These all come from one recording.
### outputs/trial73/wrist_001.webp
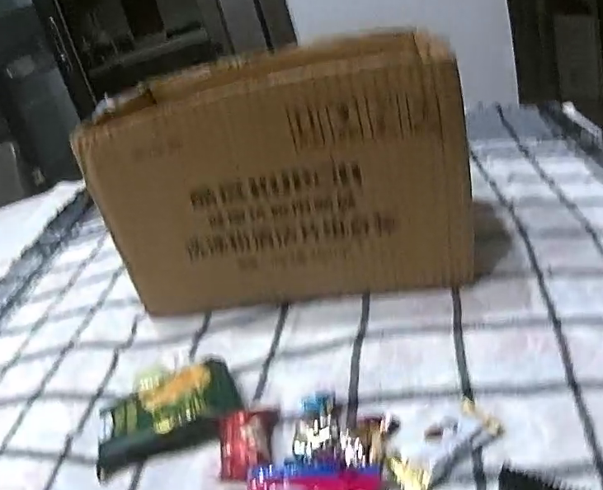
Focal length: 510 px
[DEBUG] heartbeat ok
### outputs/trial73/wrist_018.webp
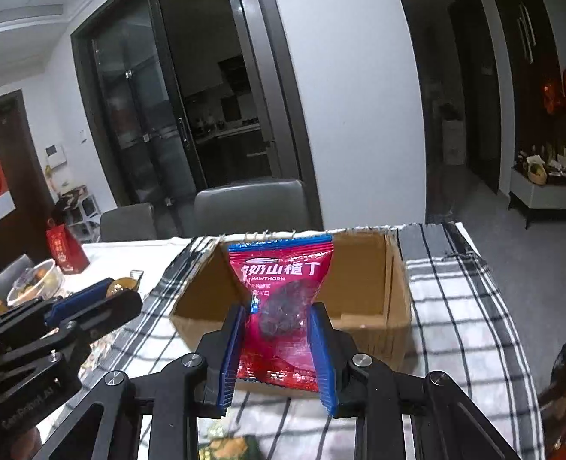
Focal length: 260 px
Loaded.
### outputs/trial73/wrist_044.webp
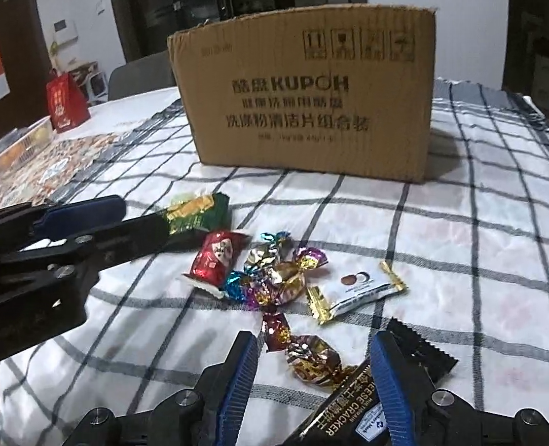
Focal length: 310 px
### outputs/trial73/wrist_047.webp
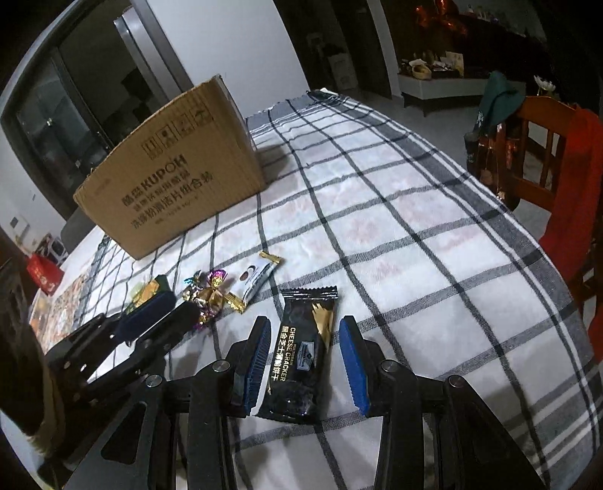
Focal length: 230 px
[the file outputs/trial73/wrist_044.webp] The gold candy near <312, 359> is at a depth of 13.5 cm.
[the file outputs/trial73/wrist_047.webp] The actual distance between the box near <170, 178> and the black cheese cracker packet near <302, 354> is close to 23.2 cm.
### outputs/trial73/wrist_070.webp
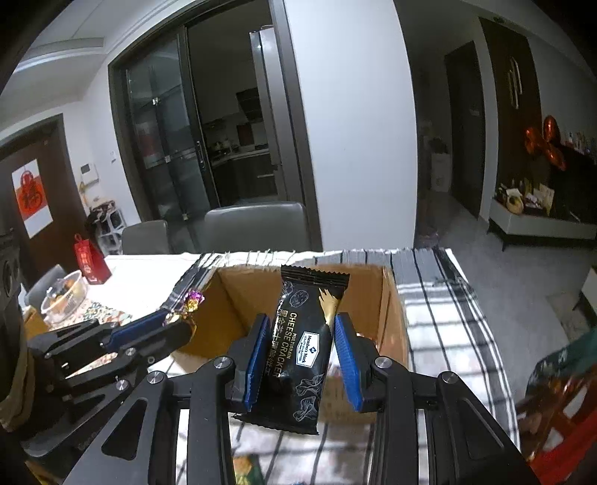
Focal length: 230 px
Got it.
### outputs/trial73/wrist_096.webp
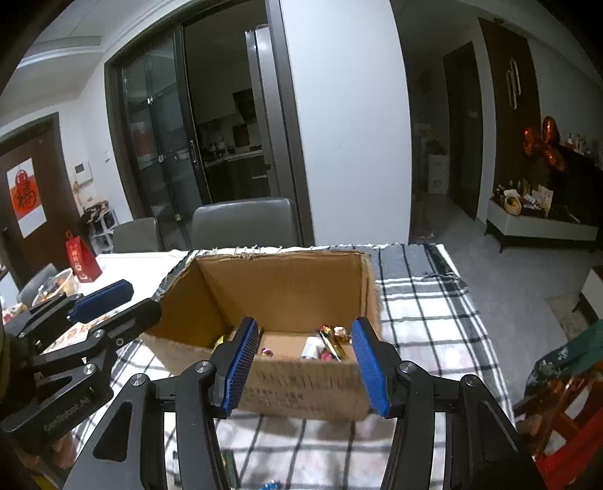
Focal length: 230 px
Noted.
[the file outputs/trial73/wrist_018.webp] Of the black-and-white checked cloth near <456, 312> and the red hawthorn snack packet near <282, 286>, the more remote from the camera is the black-and-white checked cloth.
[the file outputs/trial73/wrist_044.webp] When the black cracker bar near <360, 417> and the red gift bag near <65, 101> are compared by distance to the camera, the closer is the black cracker bar.
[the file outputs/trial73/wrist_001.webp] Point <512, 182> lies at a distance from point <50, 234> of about 55.9 cm.
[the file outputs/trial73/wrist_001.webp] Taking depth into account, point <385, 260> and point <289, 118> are 10.8 cm apart.
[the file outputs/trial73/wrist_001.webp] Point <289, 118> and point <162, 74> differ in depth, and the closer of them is point <289, 118>.
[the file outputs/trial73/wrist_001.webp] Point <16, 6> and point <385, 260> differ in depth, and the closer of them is point <385, 260>.
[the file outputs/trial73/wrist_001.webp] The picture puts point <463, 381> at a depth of 25.8 cm.
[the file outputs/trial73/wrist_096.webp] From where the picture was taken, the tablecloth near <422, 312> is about 35.8 cm away.
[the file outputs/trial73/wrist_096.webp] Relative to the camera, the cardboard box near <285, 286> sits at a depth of 30.5 cm.
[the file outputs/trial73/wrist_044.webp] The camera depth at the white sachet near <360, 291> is 17.1 cm.
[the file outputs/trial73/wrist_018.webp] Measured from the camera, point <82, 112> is 146.5 cm away.
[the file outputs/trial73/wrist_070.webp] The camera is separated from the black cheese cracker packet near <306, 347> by 11.2 cm.
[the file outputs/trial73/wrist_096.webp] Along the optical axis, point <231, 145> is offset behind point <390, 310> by 305.2 cm.
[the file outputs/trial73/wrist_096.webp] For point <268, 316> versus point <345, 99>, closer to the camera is point <268, 316>.
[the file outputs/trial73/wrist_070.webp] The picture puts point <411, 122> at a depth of 96.8 cm.
